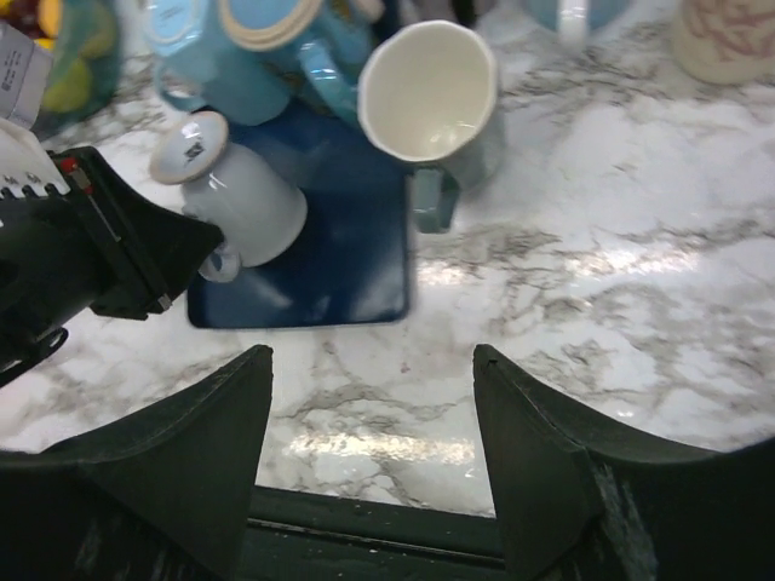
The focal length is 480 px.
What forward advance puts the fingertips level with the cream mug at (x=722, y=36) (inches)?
about 8.2 inches
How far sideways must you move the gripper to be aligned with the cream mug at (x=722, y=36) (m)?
0.202 meters to the right
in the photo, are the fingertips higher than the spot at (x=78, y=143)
no
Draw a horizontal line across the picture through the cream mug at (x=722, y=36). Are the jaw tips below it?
yes
